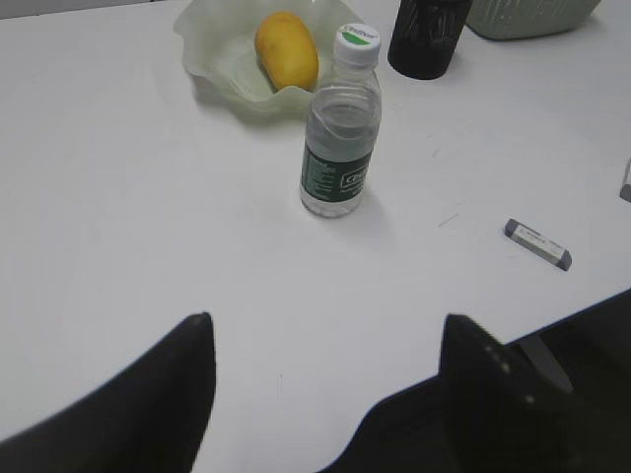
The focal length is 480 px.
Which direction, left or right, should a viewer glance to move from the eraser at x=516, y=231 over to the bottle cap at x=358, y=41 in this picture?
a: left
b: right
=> a
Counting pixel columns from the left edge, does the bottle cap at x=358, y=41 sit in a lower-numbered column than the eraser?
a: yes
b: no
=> a
